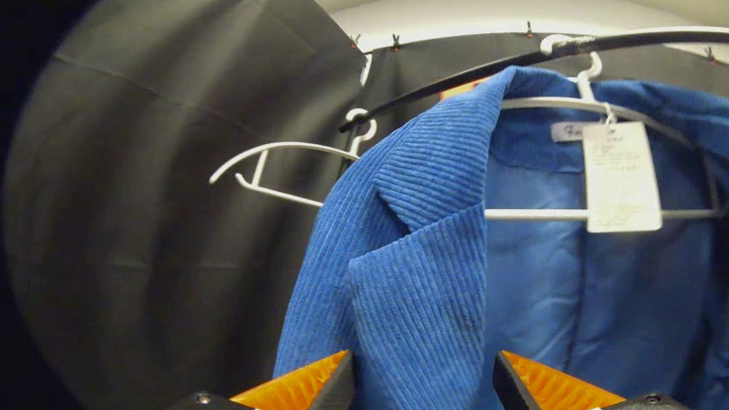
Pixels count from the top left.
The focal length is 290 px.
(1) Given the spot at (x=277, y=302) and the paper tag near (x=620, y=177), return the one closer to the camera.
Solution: the paper tag near (x=620, y=177)
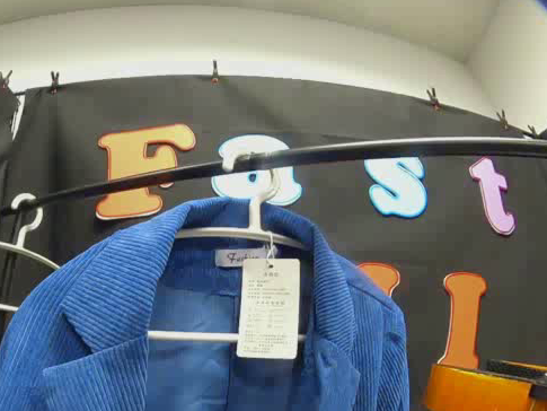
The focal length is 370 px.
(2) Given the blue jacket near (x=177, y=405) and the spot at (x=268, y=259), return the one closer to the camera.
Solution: the blue jacket near (x=177, y=405)
